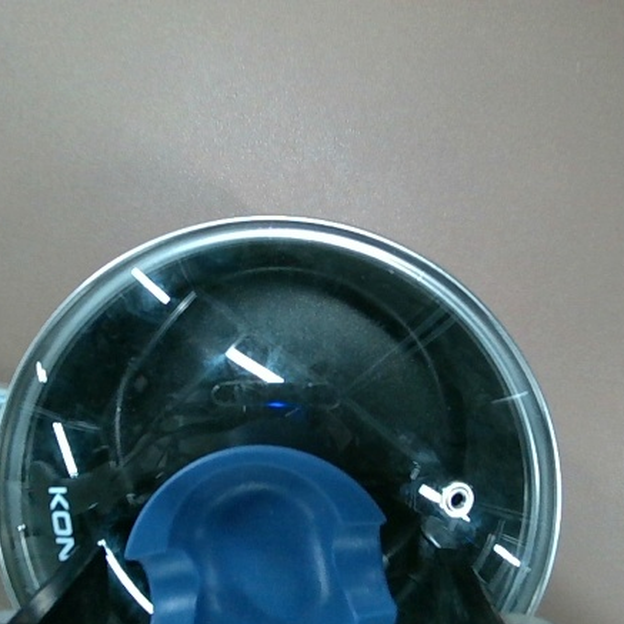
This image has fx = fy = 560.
- Sighting down the gripper, is the lid near (307,336) within 4.7cm of that line? (yes/no)
- no
- fingertips to the lid near (307,336), forward component along the gripper's pointing direction only (cm)?
- 2.6cm
